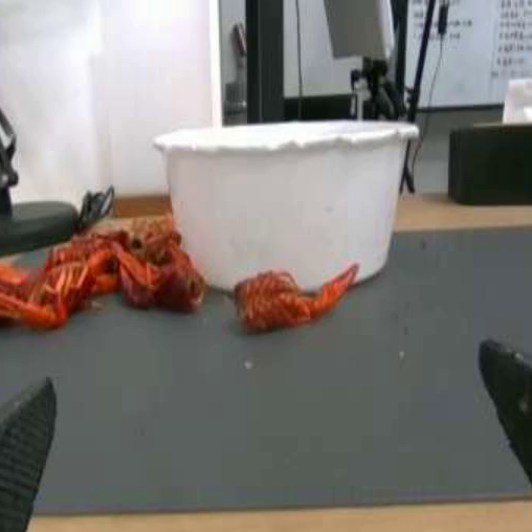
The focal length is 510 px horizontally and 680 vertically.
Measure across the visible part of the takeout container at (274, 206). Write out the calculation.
Physical size ≈ 18.0 cm
Edge pixels: (172, 209), (395, 203)
Apparent size = √((395 - 172)² + (209 - 203)²) = 223 px
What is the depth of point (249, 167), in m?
0.36
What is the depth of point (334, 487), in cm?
20.5
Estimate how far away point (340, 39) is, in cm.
145.5
